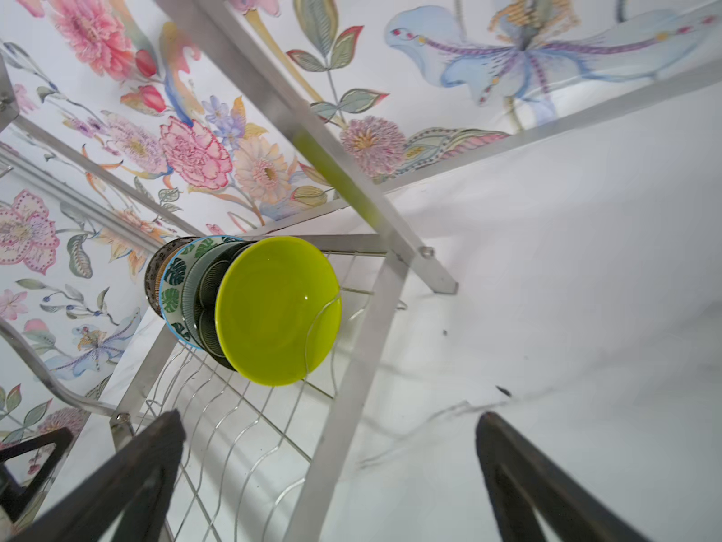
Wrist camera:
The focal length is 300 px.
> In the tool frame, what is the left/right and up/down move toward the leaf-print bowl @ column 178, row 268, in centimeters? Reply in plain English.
In the tool frame, pointing the fingers straight at the leaf-print bowl @ column 178, row 268 calls for a shift of 15.8 centimeters left and 6.1 centimeters down.
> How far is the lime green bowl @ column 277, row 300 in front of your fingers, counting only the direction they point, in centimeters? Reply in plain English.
Moving straight along its axis, the tool tip reaches the level of the lime green bowl @ column 277, row 300 after 16.8 centimeters.
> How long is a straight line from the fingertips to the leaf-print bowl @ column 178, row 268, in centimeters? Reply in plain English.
The Euclidean distance from the gripper fingertips to the leaf-print bowl @ column 178, row 268 is 27.6 centimeters.
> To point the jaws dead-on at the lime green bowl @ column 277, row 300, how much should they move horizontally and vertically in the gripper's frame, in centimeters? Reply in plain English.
To center the lime green bowl @ column 277, row 300 on the tool axis, the gripper moves 4.6 centimeters left and 6.4 centimeters down.
